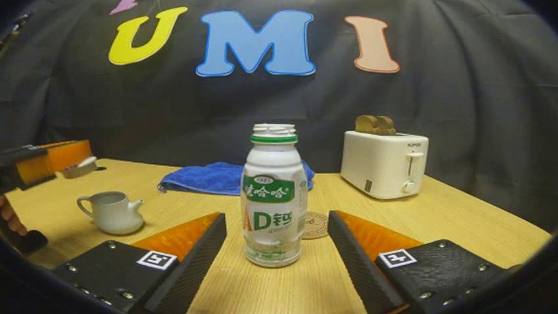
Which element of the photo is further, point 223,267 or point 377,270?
point 223,267

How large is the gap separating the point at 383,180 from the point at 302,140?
28.5 cm

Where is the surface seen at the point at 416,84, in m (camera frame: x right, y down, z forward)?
(0.513, -0.287, 0.536)

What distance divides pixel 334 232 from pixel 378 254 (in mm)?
53

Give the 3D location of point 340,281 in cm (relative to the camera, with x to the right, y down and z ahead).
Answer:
(6.9, 15.1, 16.1)

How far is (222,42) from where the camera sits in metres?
0.481

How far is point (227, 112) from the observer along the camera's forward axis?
0.551 meters

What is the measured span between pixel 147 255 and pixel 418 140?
0.460 metres

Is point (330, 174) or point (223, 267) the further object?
point (330, 174)

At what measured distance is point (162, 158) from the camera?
0.577 meters

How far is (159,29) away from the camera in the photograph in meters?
0.427

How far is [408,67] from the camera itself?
518 millimetres

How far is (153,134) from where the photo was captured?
54.8cm

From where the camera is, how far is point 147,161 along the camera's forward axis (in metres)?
0.575

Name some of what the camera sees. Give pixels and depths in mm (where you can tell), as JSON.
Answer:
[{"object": "toaster", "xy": [383, 162], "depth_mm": 357}, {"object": "blue cloth", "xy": [210, 177], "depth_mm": 443}, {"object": "water bottle", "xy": [273, 203]}, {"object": "table", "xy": [455, 220]}, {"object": "round coaster", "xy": [315, 225], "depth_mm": 295}, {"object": "small pale lid", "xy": [86, 163]}]

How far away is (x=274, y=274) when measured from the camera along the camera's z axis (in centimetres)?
18.1

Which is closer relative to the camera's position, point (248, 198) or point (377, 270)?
point (377, 270)

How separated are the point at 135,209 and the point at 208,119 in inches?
15.59
